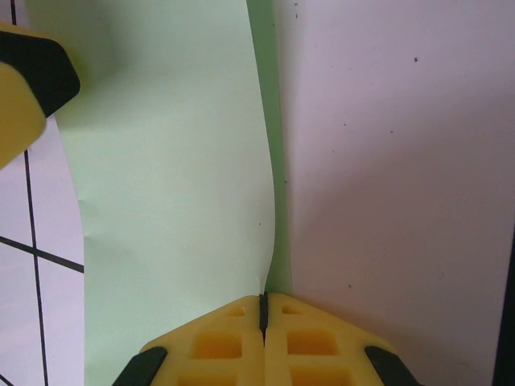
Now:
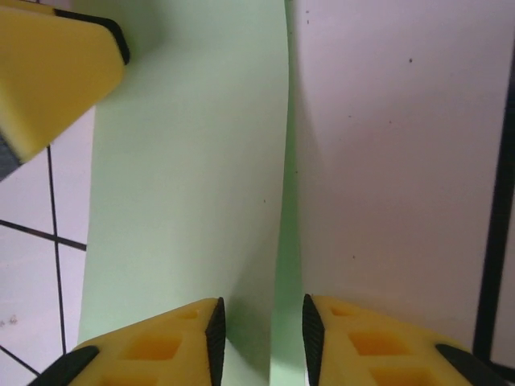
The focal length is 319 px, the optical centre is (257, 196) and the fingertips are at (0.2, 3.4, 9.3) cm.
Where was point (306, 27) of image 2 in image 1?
[295, 22]
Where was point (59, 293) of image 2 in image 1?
[38, 308]
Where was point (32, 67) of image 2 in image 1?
out of view
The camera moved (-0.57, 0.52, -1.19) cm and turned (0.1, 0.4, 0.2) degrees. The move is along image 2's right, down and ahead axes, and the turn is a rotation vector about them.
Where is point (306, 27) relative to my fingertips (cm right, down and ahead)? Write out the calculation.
Same point in image 1: (295, 22)
Lens distortion: small
Without the rotation = (295, 22) rotated by (-0.1, -0.4, -0.2) degrees = (292, 23)
Disparity in x = 292 - 306 = -14 px
Pixels from centre = 292 - 257 = 35 px
Depth = (focal length * move right - pixels from centre * move ahead) / disparity = (319 * (-0.57) - 35 * (-1.19)) / (-14) = (-181.83 - (-41.65)) / (-14) = -140.18 / (-14) = 10.0 cm
Right of the camera = (x - centre x) * depth / focal length = (306 - 257) * 10.0 / 319 = 1.5 cm
Down from the camera = (y - centre y) * depth / focal length = (27 - 196) * 10.0 / 319 = -5.3 cm
Offset = (right, down, depth) - fingertips = (1.5, -5.3, 10.0) - (0.2, 3.4, 9.3) = (1.3, -8.7, 0.7) cm
Between the fingers? no
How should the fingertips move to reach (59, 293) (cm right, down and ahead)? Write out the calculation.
Same point in image 1: (38, 308)
Lens distortion: small
Without the rotation = (38, 308) rotated by (-0.1, -0.4, -0.2) degrees = (35, 310)
Disparity in x = 35 - 59 = -24 px
Pixels from centre = 35 - 257 = -222 px
Depth = (focal length * move right - pixels from centre * move ahead) / disparity = (319 * (-0.57) - (-222) * (-1.19)) / (-24) = (-181.83 - 264.18) / (-24) = -446.01 / (-24) = 18.6 cm
Right of the camera ≈ -11.7 cm
Down from the camera ≈ 5.8 cm
Offset = (right, down, depth) - fingertips = (-11.7, 5.8, 18.6) - (0.2, 3.4, 9.3) = (-11.9, 2.4, 9.3) cm
Between the fingers? no
